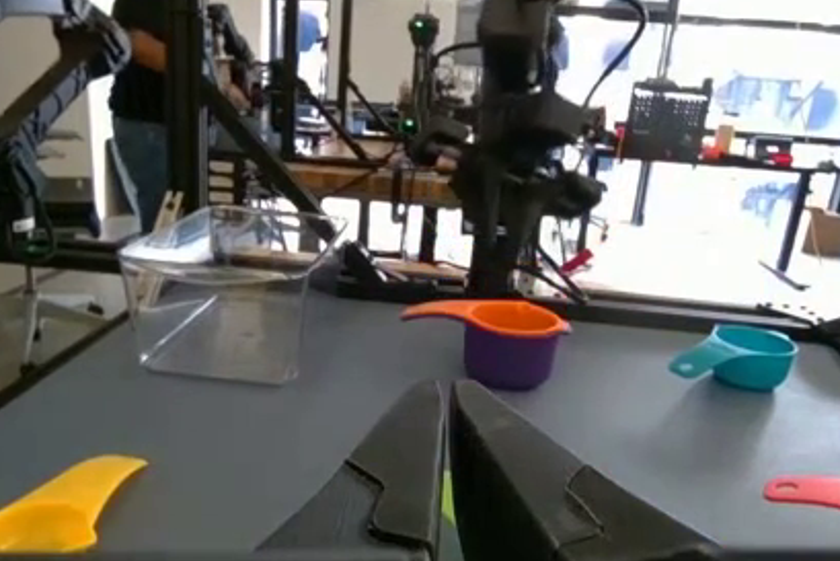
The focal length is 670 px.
Let me know the length of the light blue cup at [748, 354]. (Unit: centimetres)
It's about 8.9 centimetres long.
